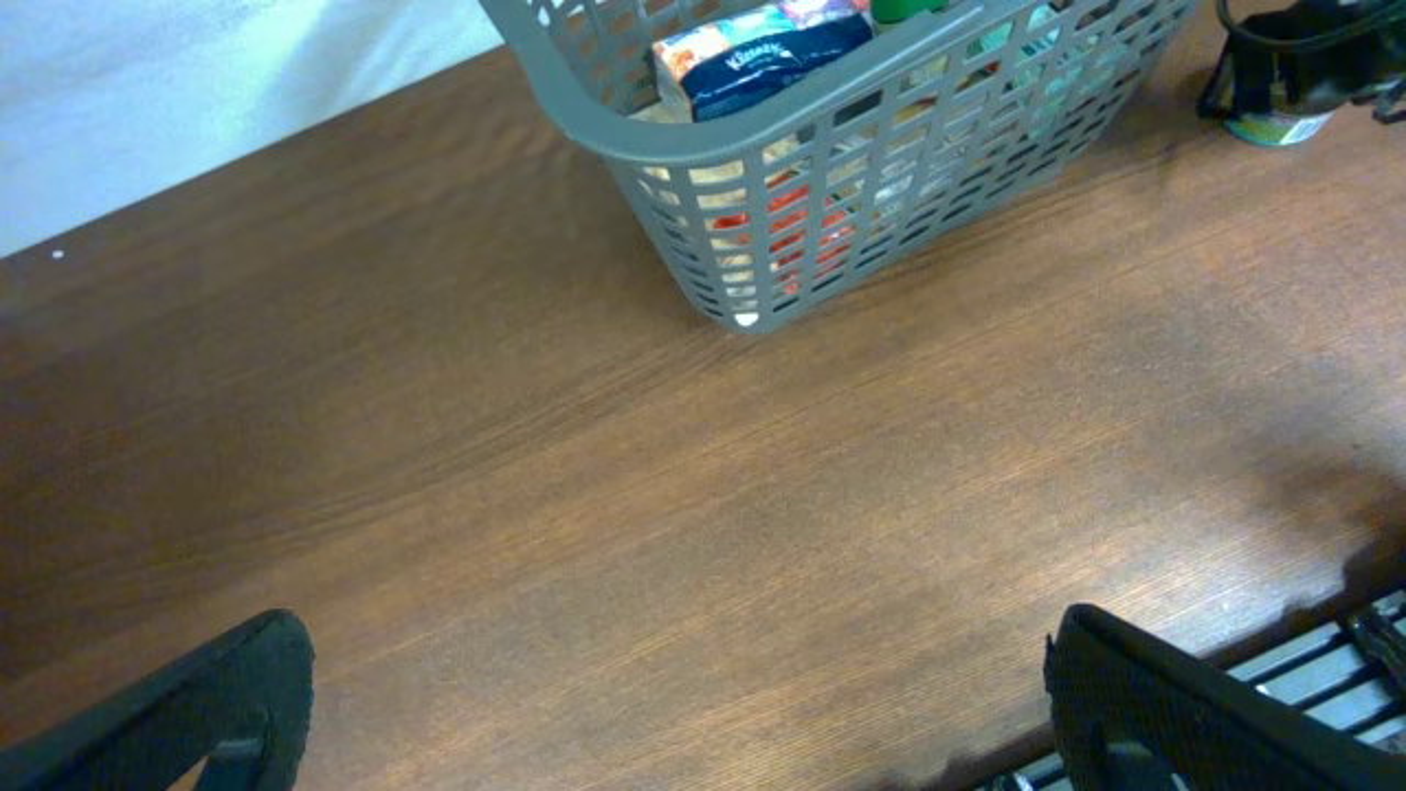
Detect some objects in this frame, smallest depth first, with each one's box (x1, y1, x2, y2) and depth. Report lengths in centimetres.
- gray plastic basket: [483, 0, 1193, 332]; 37.0 cm
- blue and white packet: [681, 13, 872, 121]; 52.2 cm

